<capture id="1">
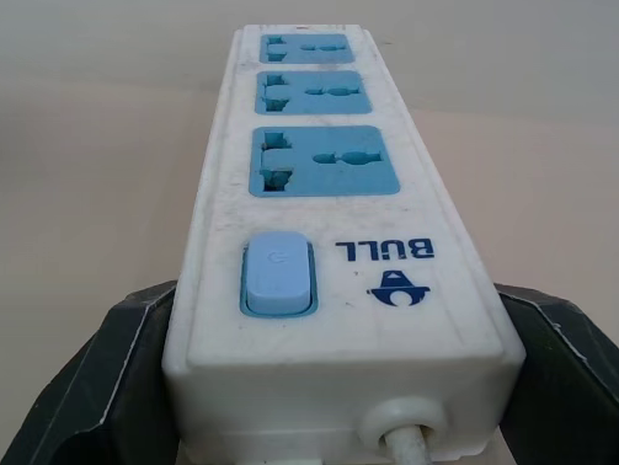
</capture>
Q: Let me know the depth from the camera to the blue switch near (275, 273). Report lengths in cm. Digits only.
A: 7.8
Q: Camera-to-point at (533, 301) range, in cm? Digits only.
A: 7.6
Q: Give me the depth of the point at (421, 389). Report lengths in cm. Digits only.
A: 7.4
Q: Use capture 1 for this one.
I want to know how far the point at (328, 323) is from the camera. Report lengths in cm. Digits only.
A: 7.4
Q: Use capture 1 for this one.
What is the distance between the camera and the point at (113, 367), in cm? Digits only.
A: 6.2
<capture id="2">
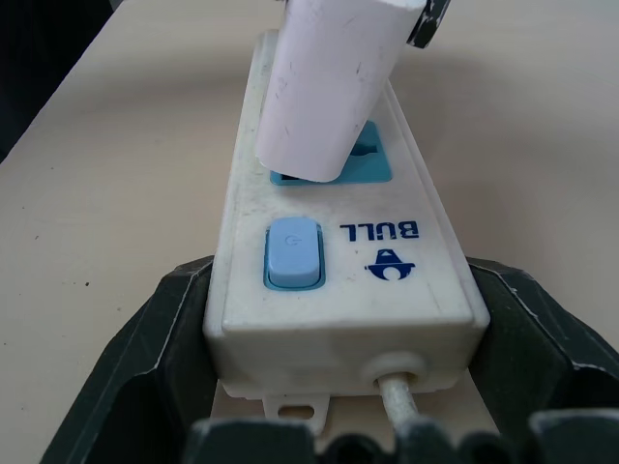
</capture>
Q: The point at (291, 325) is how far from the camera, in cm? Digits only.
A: 7.1
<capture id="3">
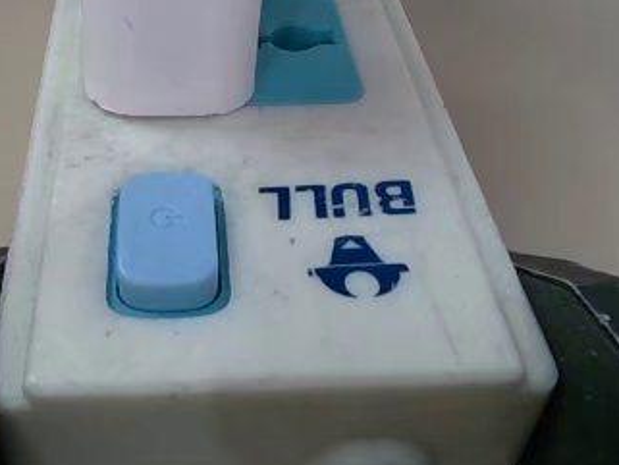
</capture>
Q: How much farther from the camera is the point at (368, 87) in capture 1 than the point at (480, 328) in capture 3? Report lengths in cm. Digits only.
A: 6.9
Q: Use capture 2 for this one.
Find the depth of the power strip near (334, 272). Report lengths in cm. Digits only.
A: 7.8
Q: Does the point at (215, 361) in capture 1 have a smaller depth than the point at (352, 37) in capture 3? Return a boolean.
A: true
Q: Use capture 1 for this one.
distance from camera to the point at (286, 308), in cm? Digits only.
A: 7.5
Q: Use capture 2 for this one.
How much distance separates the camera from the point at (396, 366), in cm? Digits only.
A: 7.7
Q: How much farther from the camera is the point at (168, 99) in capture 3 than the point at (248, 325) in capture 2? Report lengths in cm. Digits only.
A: 2.2
